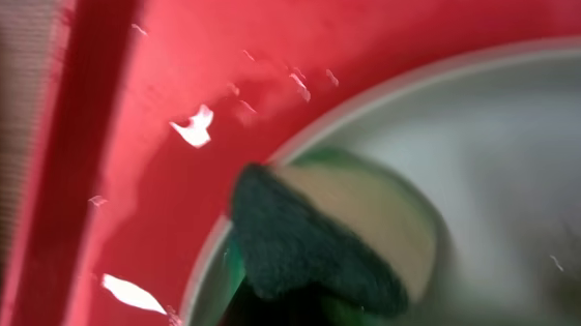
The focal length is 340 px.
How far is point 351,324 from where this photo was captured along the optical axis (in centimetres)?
9.7

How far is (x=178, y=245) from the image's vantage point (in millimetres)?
113

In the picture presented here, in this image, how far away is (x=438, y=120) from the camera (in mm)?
92

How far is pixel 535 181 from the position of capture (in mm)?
91

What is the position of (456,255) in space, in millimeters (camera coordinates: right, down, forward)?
(47, 26, 97)

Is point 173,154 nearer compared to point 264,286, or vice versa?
point 264,286

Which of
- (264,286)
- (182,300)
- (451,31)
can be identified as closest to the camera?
(264,286)

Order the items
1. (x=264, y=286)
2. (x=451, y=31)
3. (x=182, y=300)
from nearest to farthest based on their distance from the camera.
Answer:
(x=264, y=286) < (x=451, y=31) < (x=182, y=300)

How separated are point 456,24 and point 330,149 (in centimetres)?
4.8

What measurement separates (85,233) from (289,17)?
4.02 inches

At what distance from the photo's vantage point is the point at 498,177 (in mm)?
92

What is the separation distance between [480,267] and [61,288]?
144mm

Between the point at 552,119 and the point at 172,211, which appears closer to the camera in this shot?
the point at 552,119

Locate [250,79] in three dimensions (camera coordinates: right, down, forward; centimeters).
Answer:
(-1.2, -2.6, 10.3)

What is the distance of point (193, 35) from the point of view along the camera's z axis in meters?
0.104

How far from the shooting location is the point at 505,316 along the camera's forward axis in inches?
3.83

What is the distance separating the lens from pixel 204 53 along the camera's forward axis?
104 mm

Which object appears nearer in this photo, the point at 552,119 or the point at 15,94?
the point at 552,119

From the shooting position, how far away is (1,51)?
0.372ft

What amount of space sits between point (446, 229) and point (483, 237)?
0.033ft

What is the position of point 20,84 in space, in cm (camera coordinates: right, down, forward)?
(-9.5, -2.8, 11.4)

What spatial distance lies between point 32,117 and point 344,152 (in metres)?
0.109

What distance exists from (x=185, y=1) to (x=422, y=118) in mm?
78
